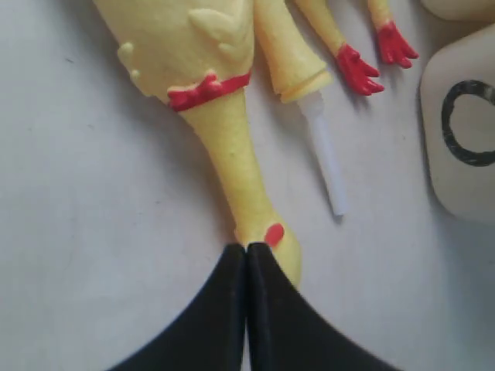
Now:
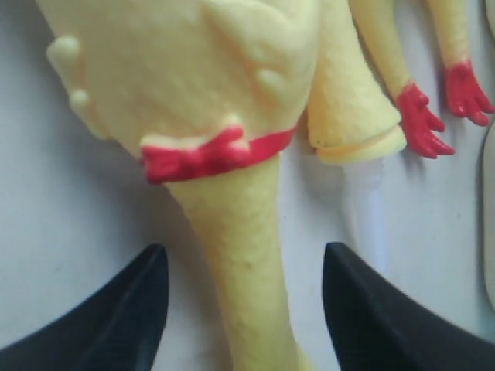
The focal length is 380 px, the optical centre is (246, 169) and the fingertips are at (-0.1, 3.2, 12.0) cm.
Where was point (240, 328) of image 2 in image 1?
[233, 192]
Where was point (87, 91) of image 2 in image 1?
[138, 69]
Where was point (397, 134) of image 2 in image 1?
[323, 75]
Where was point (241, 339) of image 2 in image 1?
[235, 199]
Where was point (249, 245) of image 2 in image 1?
[231, 143]
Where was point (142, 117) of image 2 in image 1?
[166, 77]
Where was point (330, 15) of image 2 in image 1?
[272, 9]
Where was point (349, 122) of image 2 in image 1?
[291, 72]
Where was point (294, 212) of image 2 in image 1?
[271, 141]
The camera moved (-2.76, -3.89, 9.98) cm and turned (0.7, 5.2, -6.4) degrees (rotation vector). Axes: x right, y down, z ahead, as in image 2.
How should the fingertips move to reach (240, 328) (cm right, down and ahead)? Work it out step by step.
Match in image 1: (233, 192)
Lens distortion: small
With the camera's turn undone = (233, 192) rotated by (-0.7, -5.2, 6.4) degrees = (196, 193)
Parallax in y = 193 - 328 = -135 px
Pixels from centre = 193 - 169 = 24 px
Depth = (focal length · move down - pixels from centre · move ahead) / parallax = (380 · (-3.89) - 24 · 9.98) / (-135) = (-1478.2 - 239.52) / (-135) = -1717.72 / (-135) = 12.7 cm
Right of the camera = (x - centre x) · depth / focal length = (240 - 246) · 12.7 / 380 = -0.2 cm
Down from the camera = (y - centre y) · depth / focal length = (328 - 169) · 12.7 / 380 = 5.3 cm
Offset = (right, down, depth) - fingertips = (-0.2, 5.3, 12.7) - (-0.1, 3.2, 12.0) = (-0.1, 2.1, 0.7) cm
Between the fingers? no
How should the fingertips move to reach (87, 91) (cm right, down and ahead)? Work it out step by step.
Match in image 1: (138, 69)
Lens distortion: small
With the camera's turn undone = (138, 69) rotated by (-0.7, -5.2, 6.4) degrees = (112, 57)
Parallax in y = 57 - 91 = -34 px
Pixels from centre = 57 - 169 = -112 px
Depth = (focal length · move down - pixels from centre · move ahead) / parallax = (380 · (-3.89) - (-112) · 9.98) / (-34) = (-1478.2 - (-1117.76)) / (-34) = -360.44 / (-34) = 10.6 cm
Right of the camera = (x - centre x) · depth / focal length = (87 - 246) · 10.6 / 380 = -4.4 cm
Down from the camera = (y - centre y) · depth / focal length = (91 - 169) · 10.6 / 380 = -2.2 cm
Offset = (right, down, depth) - fingertips = (-4.4, -2.2, 10.6) - (-0.1, 3.2, 12.0) = (-4.3, -5.4, -1.4) cm
Between the fingers? no
